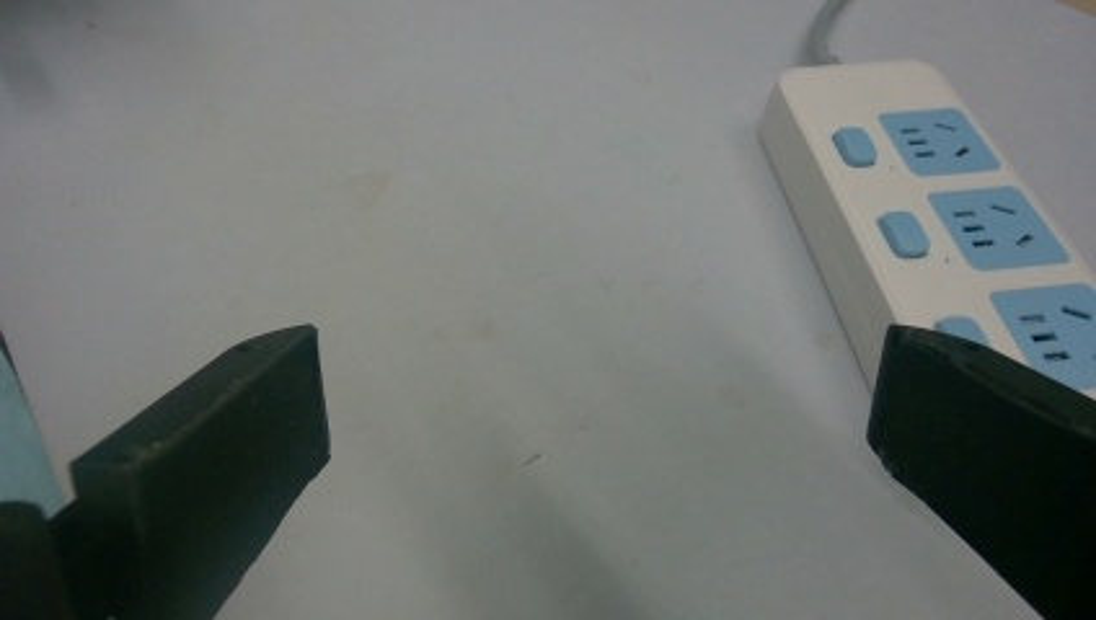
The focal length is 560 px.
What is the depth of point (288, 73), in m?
0.28
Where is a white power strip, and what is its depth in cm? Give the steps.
Location: (942, 251)
Opposite edges: (827, 283), (1033, 193)
Size in the image = √((1033 − 827)² + (283 − 193)²) = 225 px
True size ≈ 7.8 cm
Distance = focal length × true size / size in the image = 560 × 7.8 / 225 = 19.4 cm
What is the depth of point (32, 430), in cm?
18.4
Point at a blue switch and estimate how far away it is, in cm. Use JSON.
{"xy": [908, 238], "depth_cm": 18.5}
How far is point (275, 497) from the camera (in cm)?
7.7
